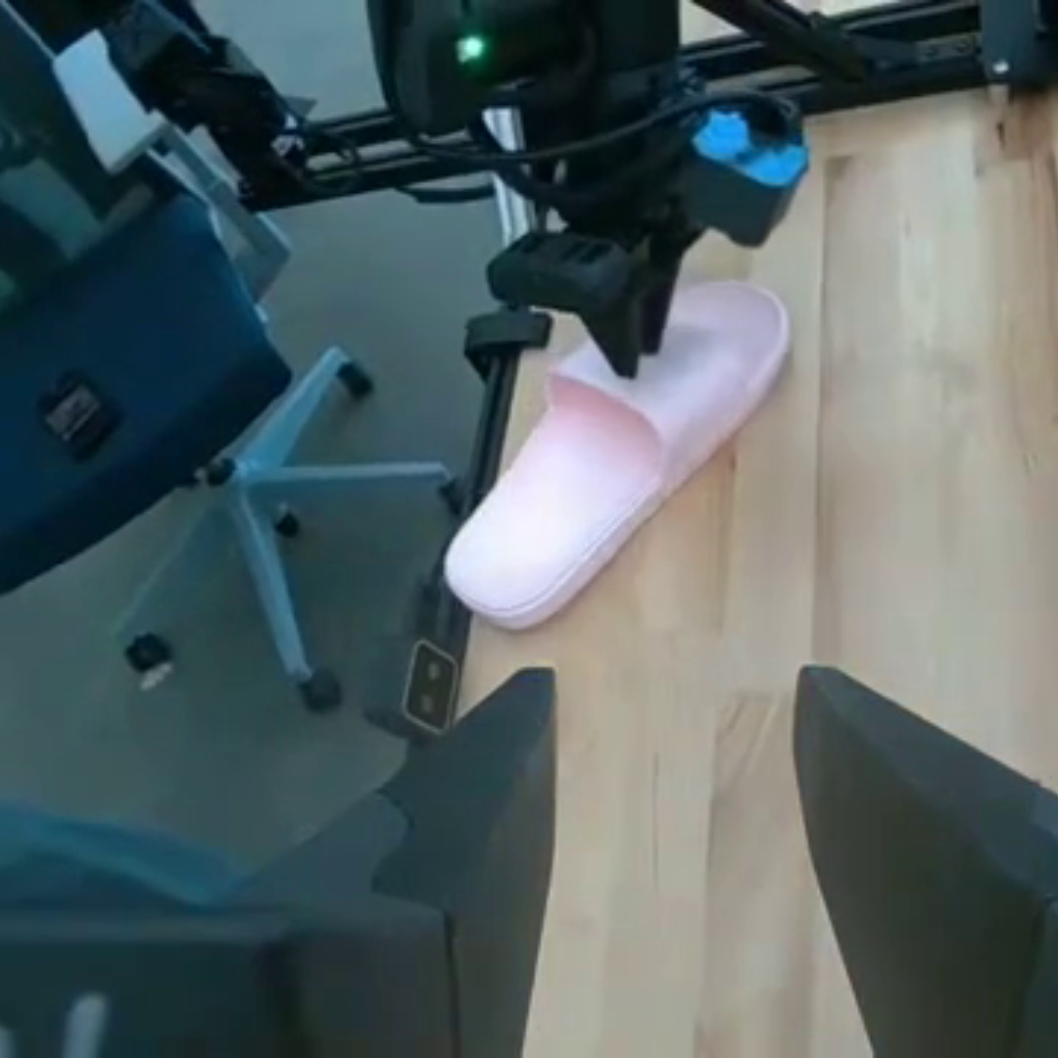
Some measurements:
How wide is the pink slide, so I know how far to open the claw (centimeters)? It's about 10.0 cm across.
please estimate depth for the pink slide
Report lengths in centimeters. The depth is 54.3 cm.
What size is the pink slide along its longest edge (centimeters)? I'd put the pink slide at 25.5 cm.
